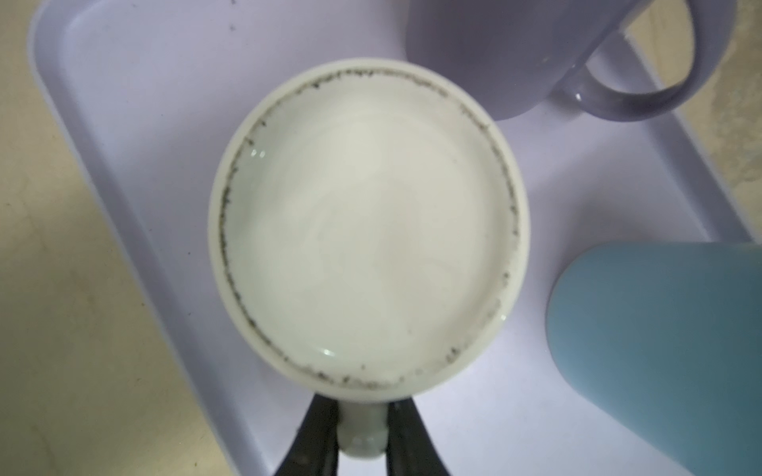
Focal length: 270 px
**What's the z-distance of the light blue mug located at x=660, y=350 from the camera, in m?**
0.088

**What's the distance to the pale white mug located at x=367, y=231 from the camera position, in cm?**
6.5

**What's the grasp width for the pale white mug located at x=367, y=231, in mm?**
71

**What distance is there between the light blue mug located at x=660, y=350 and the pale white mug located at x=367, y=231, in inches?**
4.2

